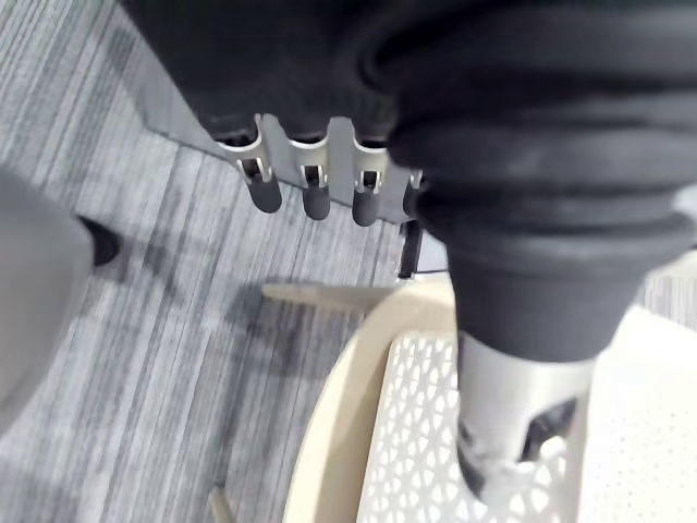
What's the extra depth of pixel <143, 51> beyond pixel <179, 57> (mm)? 477 mm
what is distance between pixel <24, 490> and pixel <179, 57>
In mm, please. 672 mm
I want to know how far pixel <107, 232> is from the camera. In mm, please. 502 mm
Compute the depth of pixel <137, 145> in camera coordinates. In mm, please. 530 mm
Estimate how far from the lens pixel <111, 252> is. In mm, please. 501 mm
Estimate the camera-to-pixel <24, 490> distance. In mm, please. 447 mm
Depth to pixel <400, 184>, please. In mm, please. 549 mm
